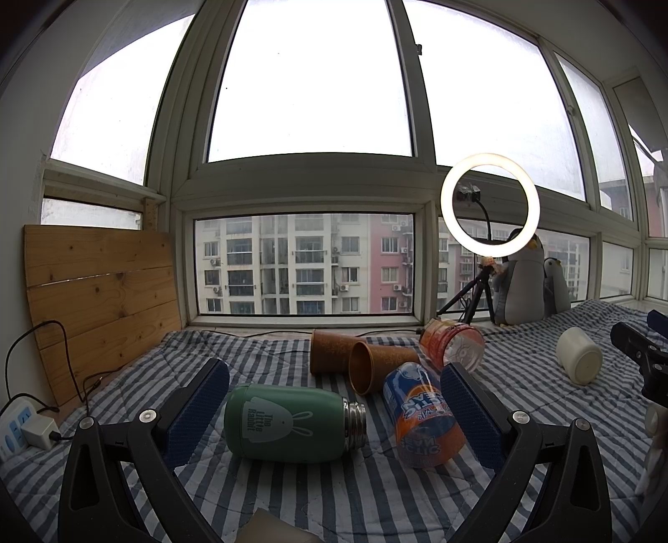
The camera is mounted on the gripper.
How much distance separates the camera from the spot at (275, 222)?
=> 68.6 centimeters
Depth to the spot at (347, 376), please.
=> 38.6 centimeters
Depth estimate for the spot at (356, 384), please.
=> 34.7 centimeters
Determine whether the spot at (337, 248) is positioned farther from the camera than the spot at (503, 374).
=> yes
Between the spot at (503, 374) and the spot at (356, 384), how far is it?
=> 24.9 centimeters
How far off is the spot at (373, 222) from whoever took this picture?
=> 69.6 centimeters
Checking: how far is the spot at (411, 321) from my camera right now?
=> 68.3 centimeters
Find the distance between the spot at (347, 376) and the spot at (275, 222).
=> 47.3 centimeters
